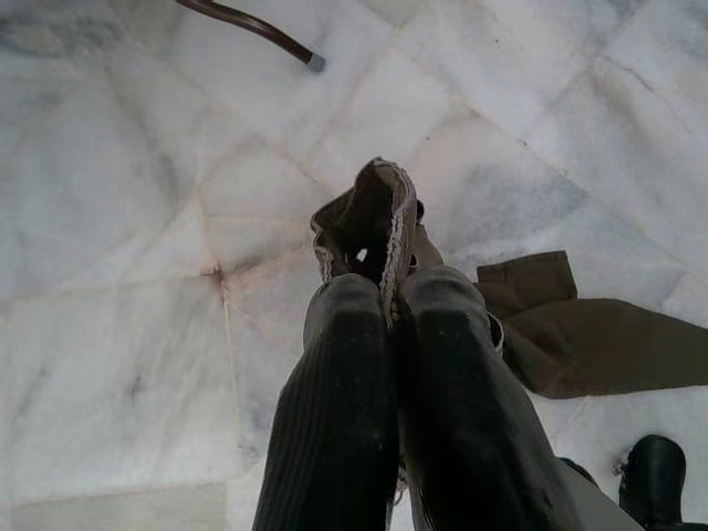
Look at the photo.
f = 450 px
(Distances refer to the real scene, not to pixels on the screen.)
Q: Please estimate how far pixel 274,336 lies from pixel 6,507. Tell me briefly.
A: Straight-line distance, pixel 274,336 to pixel 6,507: 0.455 meters.
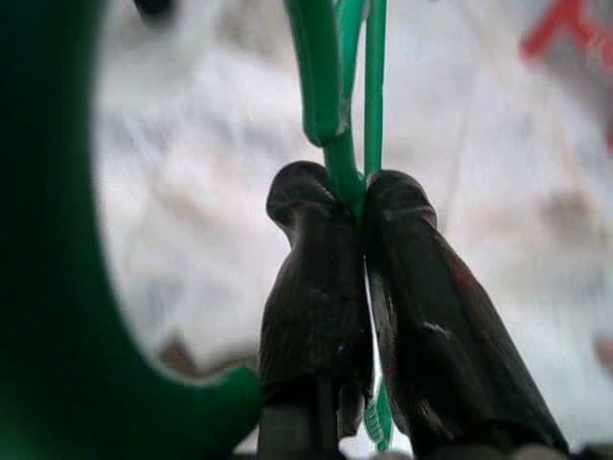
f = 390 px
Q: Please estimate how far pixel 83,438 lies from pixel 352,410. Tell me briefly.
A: Straight-line distance, pixel 83,438 to pixel 352,410: 0.058 meters.
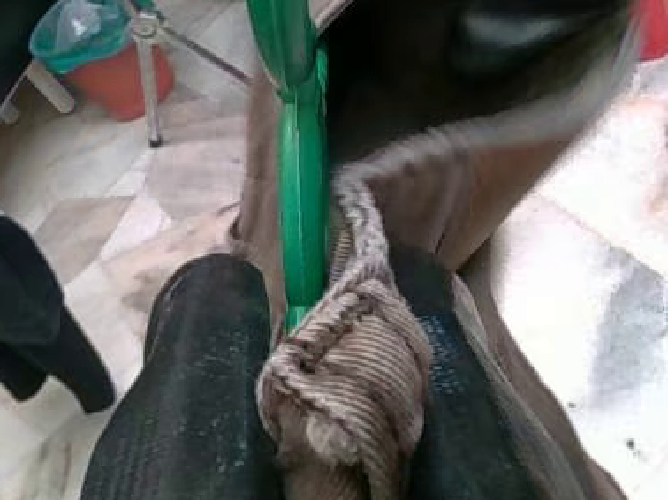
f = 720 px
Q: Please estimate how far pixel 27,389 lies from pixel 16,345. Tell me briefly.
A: Straight-line distance, pixel 27,389 to pixel 16,345: 0.138 meters.
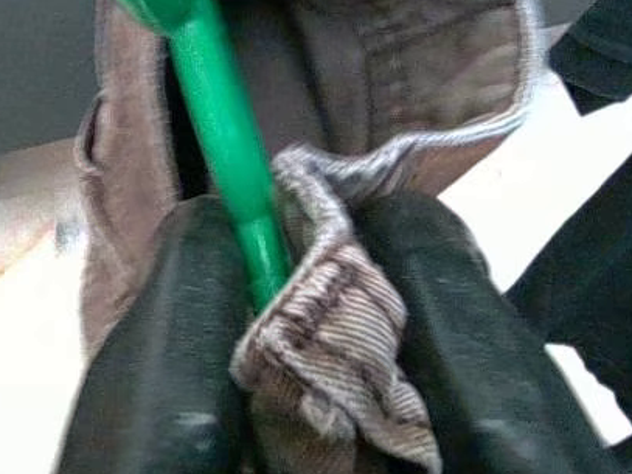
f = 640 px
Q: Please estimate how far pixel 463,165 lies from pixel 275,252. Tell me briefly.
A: Straight-line distance, pixel 463,165 to pixel 275,252: 0.034 meters.
